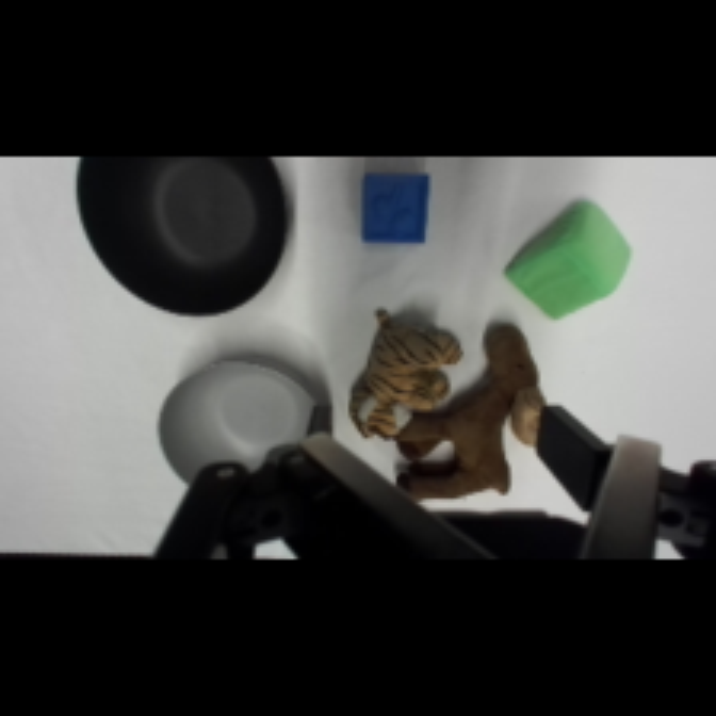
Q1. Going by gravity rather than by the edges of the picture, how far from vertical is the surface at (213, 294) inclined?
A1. 24 degrees.

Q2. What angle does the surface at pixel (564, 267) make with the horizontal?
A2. 41 degrees.

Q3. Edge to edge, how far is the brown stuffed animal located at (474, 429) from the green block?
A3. 3.2 cm.

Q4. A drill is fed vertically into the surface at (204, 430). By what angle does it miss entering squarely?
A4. 27 degrees.

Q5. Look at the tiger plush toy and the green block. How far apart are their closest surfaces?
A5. 7.9 cm.

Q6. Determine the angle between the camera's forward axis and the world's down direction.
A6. 20 degrees.

